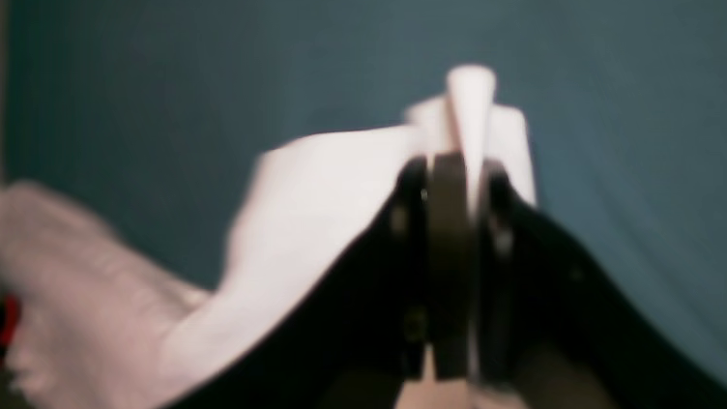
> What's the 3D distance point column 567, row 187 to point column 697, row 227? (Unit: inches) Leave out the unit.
1.4
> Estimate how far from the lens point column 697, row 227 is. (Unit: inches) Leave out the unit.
4.4
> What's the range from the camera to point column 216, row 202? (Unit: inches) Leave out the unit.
11.5
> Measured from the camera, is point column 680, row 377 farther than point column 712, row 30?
No.
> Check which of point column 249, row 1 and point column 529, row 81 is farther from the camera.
point column 249, row 1
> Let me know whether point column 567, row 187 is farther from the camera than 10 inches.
No.
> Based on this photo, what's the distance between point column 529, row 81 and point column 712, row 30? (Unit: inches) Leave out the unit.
2.0
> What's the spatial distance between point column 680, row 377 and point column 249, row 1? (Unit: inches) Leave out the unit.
9.8
